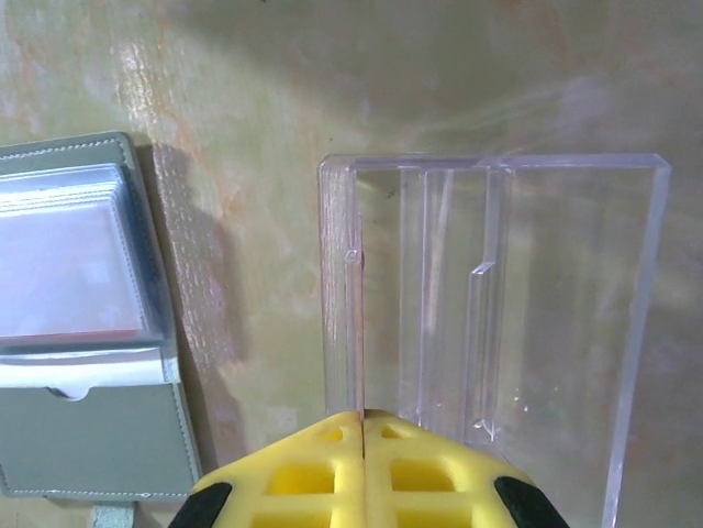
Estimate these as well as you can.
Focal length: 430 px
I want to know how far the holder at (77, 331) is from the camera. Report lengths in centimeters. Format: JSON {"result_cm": 17.0}
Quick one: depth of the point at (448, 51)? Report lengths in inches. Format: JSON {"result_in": 5.5}
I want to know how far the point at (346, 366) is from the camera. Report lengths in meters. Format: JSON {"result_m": 0.172}
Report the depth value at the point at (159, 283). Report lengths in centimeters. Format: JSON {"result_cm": 17.3}
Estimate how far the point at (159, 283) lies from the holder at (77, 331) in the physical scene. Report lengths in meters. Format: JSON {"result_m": 0.038}
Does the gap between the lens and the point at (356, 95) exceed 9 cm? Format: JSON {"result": true}
